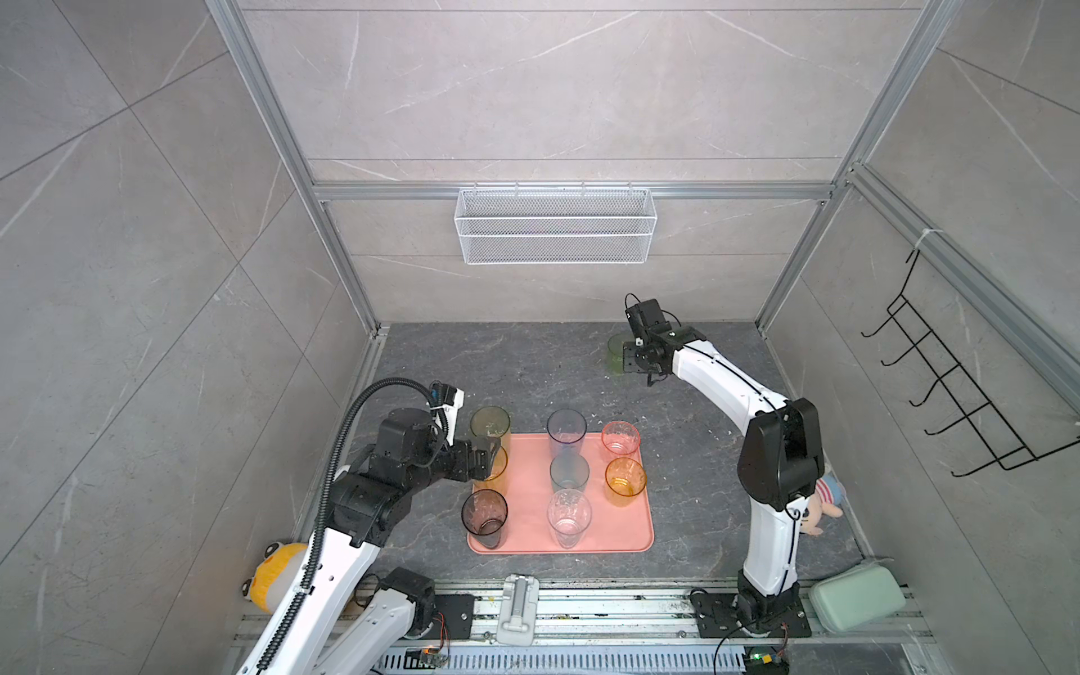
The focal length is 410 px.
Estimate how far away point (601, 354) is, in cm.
116.6
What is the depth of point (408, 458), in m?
0.528
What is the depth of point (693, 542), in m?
0.840
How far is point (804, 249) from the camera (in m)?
1.051
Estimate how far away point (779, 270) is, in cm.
113.4
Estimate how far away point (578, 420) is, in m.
0.863
